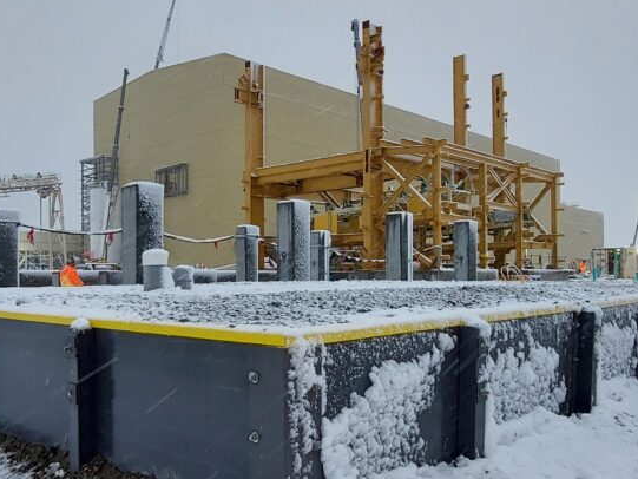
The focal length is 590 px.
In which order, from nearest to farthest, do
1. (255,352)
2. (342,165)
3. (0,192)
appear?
(255,352) → (342,165) → (0,192)

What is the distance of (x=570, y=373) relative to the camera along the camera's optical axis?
3.88m

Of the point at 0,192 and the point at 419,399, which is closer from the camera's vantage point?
the point at 419,399

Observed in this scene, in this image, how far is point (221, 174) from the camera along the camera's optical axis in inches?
1202

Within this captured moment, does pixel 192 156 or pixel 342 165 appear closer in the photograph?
pixel 342 165

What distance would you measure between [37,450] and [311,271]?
23.9ft

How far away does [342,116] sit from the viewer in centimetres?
3649

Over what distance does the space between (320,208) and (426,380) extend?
1874 cm

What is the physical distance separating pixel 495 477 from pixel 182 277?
367 cm

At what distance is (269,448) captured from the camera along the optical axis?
208cm

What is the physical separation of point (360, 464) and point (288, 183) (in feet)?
51.4

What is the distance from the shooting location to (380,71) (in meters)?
17.9

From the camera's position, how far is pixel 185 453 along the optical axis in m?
2.44

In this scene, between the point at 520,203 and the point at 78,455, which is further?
the point at 520,203

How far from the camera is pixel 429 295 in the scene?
464 cm

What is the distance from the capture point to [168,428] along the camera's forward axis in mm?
2527

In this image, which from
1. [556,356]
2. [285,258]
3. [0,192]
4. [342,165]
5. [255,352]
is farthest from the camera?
[0,192]

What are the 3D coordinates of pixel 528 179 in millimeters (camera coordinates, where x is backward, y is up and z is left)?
(-18593, 1844, -6563)

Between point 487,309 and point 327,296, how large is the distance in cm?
142

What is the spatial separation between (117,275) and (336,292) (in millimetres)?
7352

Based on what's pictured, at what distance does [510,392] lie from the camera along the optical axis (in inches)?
128

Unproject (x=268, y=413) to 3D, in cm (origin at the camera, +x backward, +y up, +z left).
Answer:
(-209, -62, 18)

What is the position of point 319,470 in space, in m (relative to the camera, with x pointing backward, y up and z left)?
(-2.18, -0.87, 0.00)
